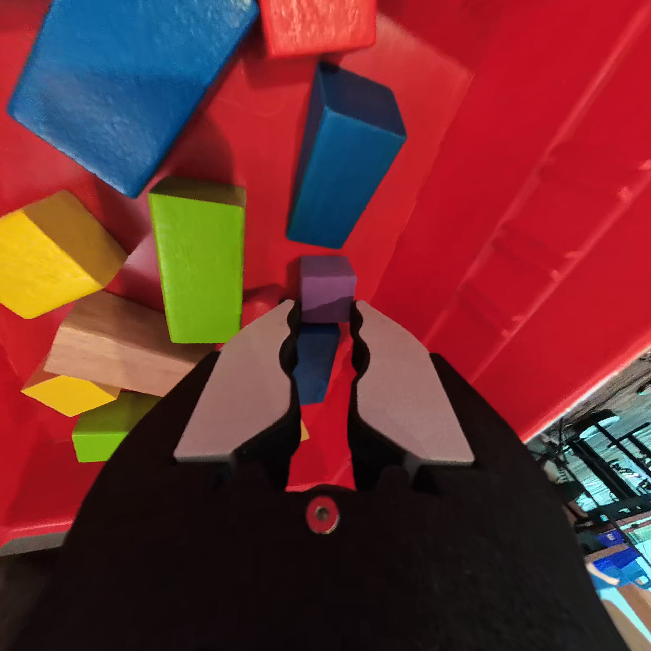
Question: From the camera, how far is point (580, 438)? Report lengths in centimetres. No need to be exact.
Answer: 273 cm

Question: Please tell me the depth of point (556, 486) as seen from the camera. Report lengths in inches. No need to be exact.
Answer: 93 in

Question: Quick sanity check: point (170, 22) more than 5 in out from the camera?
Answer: No

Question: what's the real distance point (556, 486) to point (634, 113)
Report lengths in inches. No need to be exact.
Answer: 131 in

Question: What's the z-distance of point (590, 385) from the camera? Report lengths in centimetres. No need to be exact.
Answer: 8 cm

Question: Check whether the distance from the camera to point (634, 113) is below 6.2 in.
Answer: Yes

